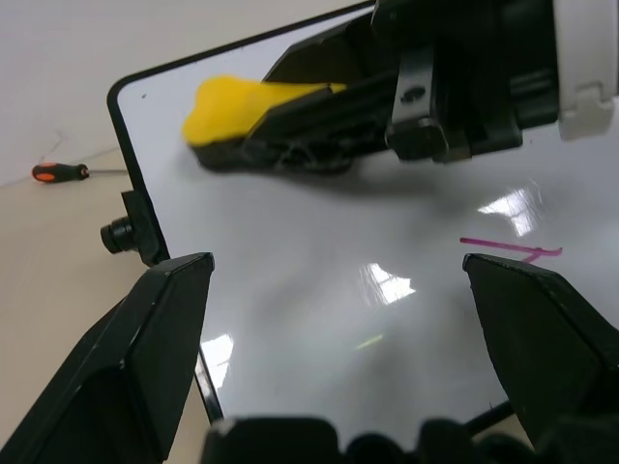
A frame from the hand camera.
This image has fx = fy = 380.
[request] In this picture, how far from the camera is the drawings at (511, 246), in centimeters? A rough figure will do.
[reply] About 15 centimeters.
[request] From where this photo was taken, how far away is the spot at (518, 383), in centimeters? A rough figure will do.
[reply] About 8 centimeters.
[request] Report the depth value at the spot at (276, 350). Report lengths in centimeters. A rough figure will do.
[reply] About 13 centimeters.
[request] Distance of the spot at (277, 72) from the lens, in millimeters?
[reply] About 149 millimeters.
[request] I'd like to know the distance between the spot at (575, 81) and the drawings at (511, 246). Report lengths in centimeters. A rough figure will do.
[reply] About 7 centimeters.
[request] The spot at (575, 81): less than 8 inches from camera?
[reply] Yes.
